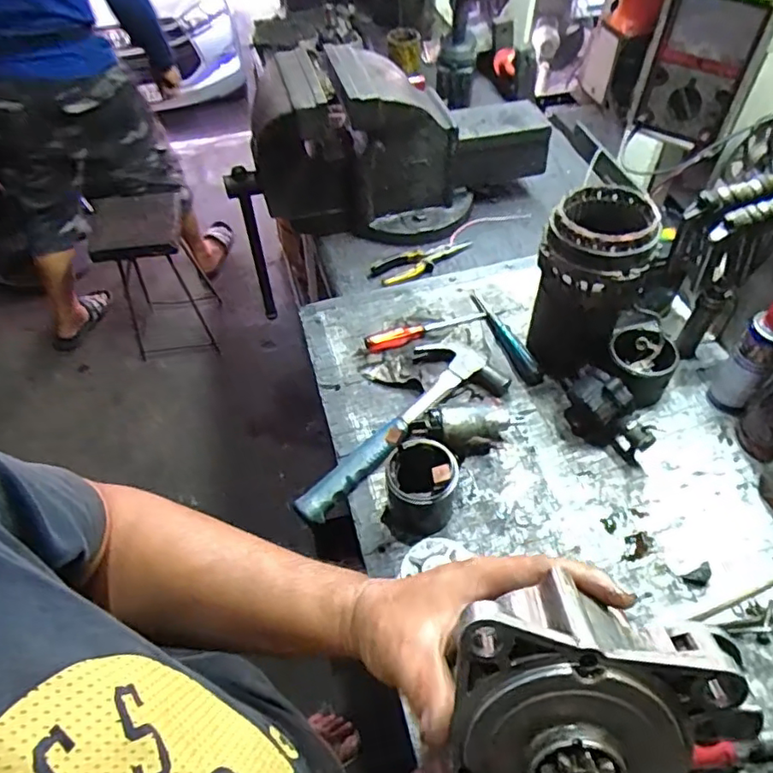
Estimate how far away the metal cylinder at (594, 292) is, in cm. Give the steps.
Edges: (626, 187), (544, 373)
True size across the view ~ 26.6 cm
Size in the image = sqrt((626 - 544)**2 + (373 - 187)**2) = 203 px
Focal length ~ 590 px
Depth = focal length * true size / size in the image = 590 * 26.6 / 203 = 77.3 cm
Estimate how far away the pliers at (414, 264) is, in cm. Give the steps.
Edges: (369, 276), (470, 246)
True size across the view ~ 18.3 cm
Size in the image = sqrt((470 - 369)**2 + (276 - 246)**2) = 105 px
Depth = focal length * true size / size in the image = 590 * 18.3 / 105 = 102.8 cm
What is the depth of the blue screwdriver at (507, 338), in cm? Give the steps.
Edges: (474, 294), (535, 386)
True size across the view ~ 16.2 cm
Size in the image = sqrt((535 - 474)**2 + (386 - 294)**2) = 110 px
Depth = focal length * true size / size in the image = 590 * 16.2 / 110 = 86.9 cm
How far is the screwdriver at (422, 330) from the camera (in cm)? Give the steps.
Edges: (365, 347), (485, 314)
True size across the view ~ 18.4 cm
Size in the image = sqrt((485 - 365)**2 + (347 - 314)**2) = 124 px
Depth = focal length * true size / size in the image = 590 * 18.4 / 124 = 87.5 cm
